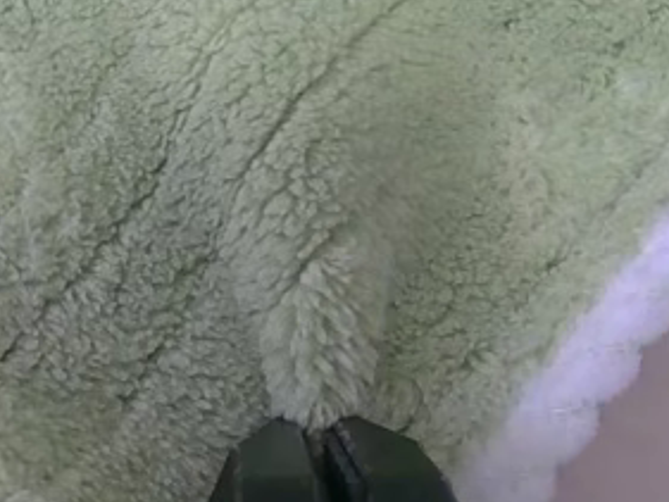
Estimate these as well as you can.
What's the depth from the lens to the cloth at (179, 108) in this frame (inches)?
Maybe 4.2 in.
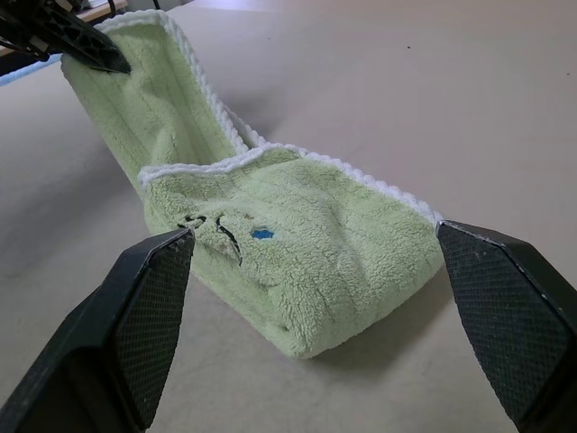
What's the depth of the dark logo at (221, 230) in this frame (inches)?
Maybe 6.2 in.
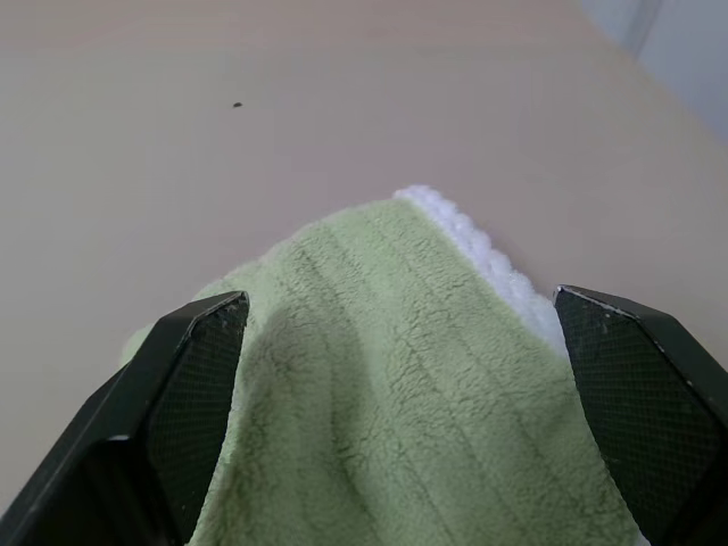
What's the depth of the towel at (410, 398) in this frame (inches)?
Maybe 3.7 in.
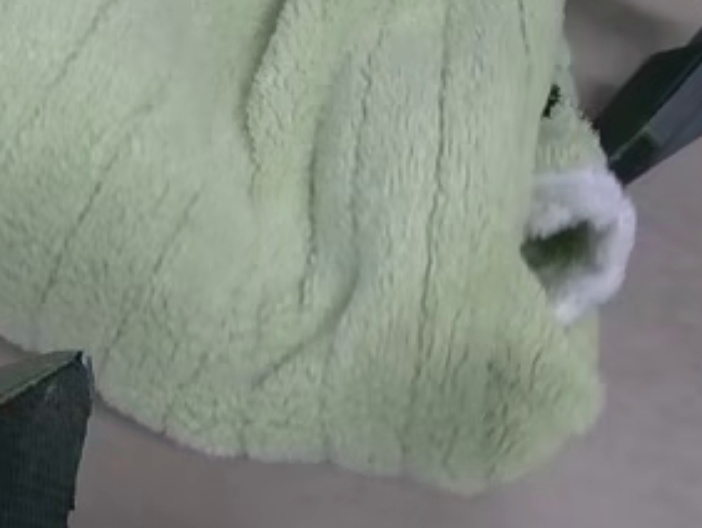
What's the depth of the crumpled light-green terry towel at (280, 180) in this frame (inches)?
Maybe 5.9 in.
